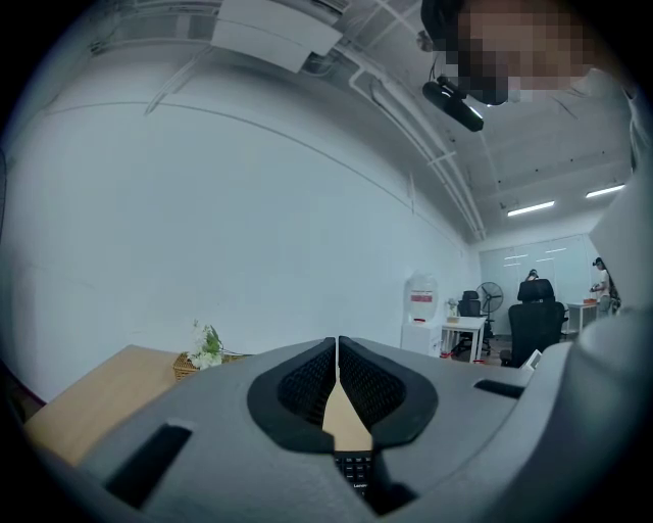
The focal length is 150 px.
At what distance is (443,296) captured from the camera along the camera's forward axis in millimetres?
1895

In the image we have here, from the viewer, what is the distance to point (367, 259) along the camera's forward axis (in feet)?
3.749

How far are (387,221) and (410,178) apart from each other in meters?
1.087

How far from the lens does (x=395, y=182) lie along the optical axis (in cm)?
158.5

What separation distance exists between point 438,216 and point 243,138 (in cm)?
277.6

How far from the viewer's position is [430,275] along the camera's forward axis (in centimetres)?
125.5

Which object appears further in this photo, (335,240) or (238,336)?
(335,240)

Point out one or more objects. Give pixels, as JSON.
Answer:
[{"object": "water dispenser", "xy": [421, 306]}]

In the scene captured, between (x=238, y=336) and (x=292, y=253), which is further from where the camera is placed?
(x=292, y=253)

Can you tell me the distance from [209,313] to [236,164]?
2.594 ft

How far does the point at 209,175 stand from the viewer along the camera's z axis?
0.626 m

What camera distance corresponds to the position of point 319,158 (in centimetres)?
103.6

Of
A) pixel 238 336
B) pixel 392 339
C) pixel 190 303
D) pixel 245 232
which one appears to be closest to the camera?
pixel 190 303

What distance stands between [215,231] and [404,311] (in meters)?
1.548

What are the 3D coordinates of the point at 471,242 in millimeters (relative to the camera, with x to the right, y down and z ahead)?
(4019, -530, 3424)

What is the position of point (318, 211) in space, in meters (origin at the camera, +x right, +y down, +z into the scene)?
(-0.069, -0.320, 0.966)

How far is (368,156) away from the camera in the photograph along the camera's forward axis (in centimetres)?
138.7

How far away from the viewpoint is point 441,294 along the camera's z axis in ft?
6.099
